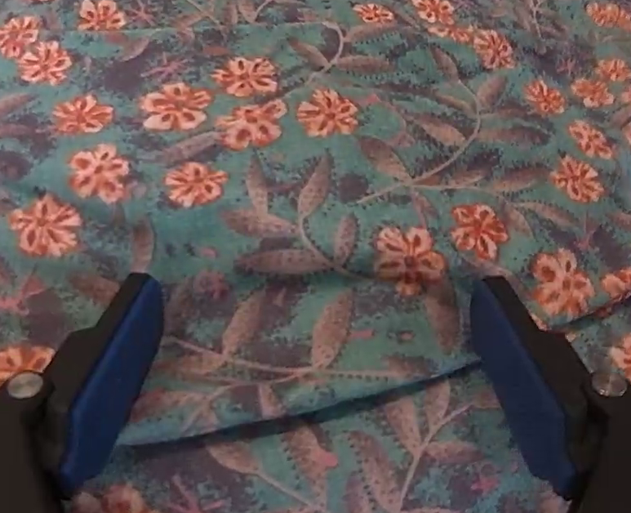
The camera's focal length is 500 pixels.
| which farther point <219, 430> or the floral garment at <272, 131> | the floral garment at <272, 131> |
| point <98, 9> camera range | 145 mm |
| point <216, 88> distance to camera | 139 mm |
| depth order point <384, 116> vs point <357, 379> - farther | point <384, 116> |
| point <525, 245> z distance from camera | 126 mm |
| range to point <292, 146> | 130 mm |
